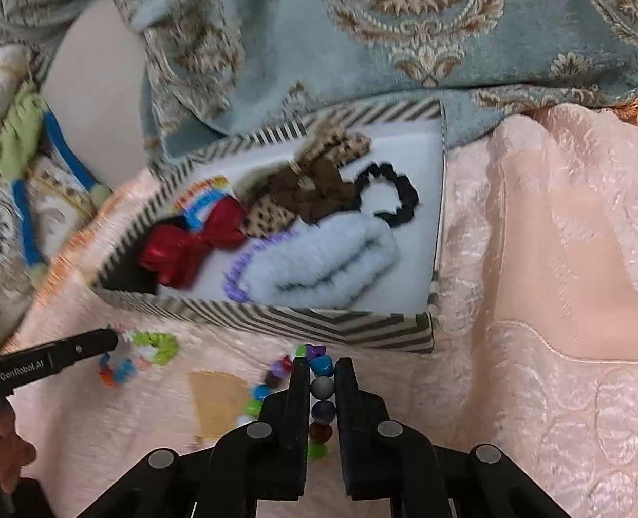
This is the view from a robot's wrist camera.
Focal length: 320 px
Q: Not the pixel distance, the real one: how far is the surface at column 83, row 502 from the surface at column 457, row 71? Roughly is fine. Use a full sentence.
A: The Euclidean distance from the surface at column 83, row 502 to the surface at column 457, row 71 measures 21in.
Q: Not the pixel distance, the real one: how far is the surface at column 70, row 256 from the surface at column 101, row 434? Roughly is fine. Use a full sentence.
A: The Euclidean distance from the surface at column 70, row 256 to the surface at column 101, row 434 measures 17in.
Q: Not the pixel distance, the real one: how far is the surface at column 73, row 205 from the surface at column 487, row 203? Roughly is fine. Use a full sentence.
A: The Euclidean distance from the surface at column 73, row 205 to the surface at column 487, row 203 measures 36in.
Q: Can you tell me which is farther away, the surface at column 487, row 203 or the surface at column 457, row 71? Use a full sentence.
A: Depth comparison of the surface at column 487, row 203 and the surface at column 457, row 71: the farther is the surface at column 457, row 71.
